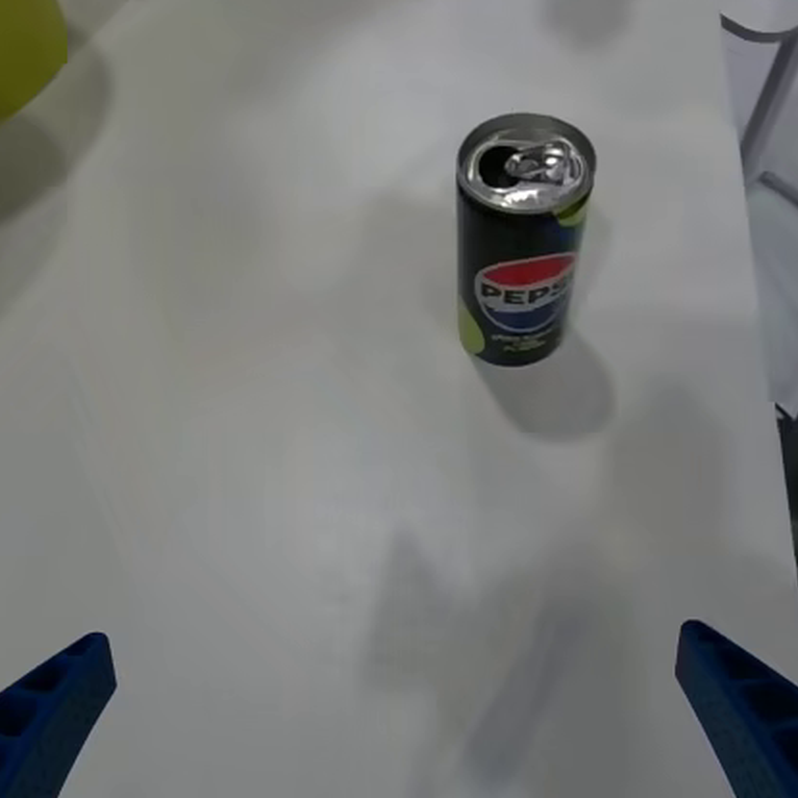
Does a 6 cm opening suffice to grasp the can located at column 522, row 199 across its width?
yes

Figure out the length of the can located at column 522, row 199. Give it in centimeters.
It measures roughly 11 cm.

